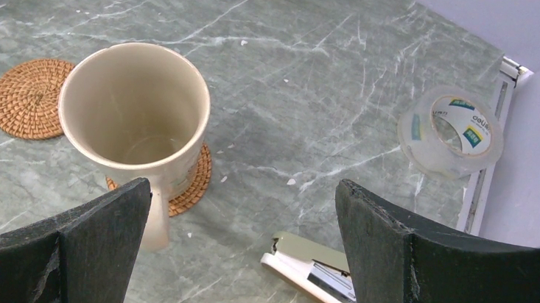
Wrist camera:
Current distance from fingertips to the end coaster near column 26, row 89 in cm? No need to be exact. 31 cm in a straight line.
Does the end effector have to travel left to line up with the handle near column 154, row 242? Yep.
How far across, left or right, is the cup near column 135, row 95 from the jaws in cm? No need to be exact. My estimate is 9 cm to the left.
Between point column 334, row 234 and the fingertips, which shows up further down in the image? In the image, point column 334, row 234 appears further down.
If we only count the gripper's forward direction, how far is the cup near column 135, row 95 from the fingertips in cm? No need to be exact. It's 12 cm.
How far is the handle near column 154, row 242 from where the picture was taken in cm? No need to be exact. Approximately 21 cm.
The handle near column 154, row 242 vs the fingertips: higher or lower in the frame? In the frame, the handle near column 154, row 242 appears lower than the fingertips.
